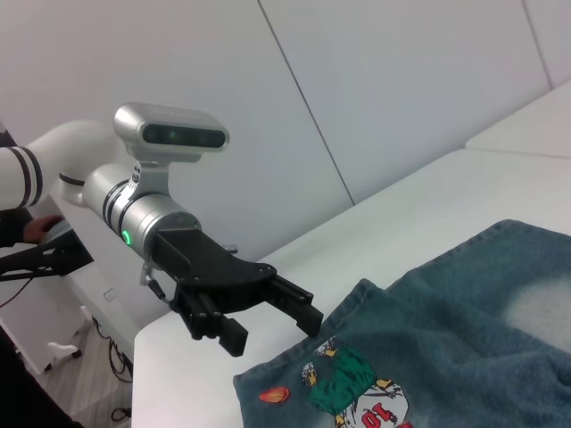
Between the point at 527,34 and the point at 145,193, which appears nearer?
the point at 145,193

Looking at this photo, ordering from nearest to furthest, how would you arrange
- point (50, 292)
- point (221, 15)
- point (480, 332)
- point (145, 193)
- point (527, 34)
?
point (480, 332)
point (145, 193)
point (221, 15)
point (527, 34)
point (50, 292)

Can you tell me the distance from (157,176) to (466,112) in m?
0.575

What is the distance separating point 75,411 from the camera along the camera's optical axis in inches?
80.32

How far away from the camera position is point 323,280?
670mm

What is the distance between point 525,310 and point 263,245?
48.1 centimetres

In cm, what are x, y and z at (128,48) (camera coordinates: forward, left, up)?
(74.4, 22.1, 22.8)

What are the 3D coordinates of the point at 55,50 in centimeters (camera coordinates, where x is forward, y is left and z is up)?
(72.1, 31.0, 21.8)

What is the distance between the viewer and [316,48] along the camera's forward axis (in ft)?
2.649

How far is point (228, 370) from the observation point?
1.895ft

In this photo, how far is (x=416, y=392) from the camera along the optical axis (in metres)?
0.407

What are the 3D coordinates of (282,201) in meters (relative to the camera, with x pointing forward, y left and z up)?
(0.853, 0.013, 0.021)

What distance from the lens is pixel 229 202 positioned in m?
0.832

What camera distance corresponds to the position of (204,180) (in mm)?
813

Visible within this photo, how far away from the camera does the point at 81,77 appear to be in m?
0.735

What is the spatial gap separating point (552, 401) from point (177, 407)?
369 millimetres

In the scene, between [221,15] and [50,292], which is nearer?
[221,15]

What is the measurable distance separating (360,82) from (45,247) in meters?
0.985

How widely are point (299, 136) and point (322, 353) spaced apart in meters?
0.408

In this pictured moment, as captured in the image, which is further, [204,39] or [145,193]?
[204,39]

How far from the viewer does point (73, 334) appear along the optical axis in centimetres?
269.0

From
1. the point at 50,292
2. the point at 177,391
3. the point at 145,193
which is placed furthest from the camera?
the point at 50,292

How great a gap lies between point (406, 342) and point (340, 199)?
1.463 feet
